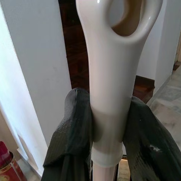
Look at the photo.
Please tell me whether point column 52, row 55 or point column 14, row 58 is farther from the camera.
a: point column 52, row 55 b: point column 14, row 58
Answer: a
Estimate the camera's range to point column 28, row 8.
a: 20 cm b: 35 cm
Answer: b
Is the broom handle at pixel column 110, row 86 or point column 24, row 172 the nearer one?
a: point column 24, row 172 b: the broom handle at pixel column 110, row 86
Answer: b
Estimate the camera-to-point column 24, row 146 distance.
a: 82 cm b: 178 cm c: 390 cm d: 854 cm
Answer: a
